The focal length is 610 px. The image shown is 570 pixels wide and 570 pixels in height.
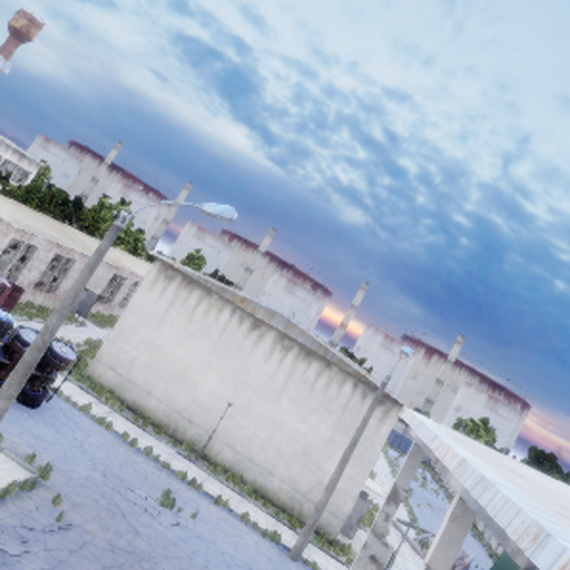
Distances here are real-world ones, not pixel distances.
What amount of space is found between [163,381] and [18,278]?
15.0 meters

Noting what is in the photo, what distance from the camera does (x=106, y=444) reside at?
29.0 m

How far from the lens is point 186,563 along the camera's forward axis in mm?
22914

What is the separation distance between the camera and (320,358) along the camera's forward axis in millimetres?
35443

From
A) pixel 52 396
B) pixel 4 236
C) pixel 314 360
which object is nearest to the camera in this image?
pixel 52 396

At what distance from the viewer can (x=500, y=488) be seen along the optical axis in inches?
308

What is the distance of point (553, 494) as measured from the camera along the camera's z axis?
1153 centimetres

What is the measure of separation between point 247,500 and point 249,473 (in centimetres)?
200

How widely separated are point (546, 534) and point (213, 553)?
21.0 m

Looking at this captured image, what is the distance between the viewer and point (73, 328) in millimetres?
48423

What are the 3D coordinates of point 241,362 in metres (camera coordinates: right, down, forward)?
(-2.38, 4.05, 35.84)

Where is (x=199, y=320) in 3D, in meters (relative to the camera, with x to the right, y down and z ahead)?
(-4.86, 1.75, 36.28)

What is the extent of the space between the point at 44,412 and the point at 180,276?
11146mm

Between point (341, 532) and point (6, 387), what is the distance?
2706 centimetres

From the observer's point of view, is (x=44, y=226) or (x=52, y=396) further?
(x=44, y=226)

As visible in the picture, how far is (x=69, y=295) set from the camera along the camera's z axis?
14915 mm

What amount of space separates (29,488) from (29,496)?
0.23 metres

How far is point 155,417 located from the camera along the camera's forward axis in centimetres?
3600

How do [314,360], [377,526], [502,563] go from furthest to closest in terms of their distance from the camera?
[502,563]
[314,360]
[377,526]

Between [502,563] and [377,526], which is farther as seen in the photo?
[502,563]

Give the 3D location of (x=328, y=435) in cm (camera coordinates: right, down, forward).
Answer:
(239, 778, 3502)

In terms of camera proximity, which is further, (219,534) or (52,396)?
(52,396)

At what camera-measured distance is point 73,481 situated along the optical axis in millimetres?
23677
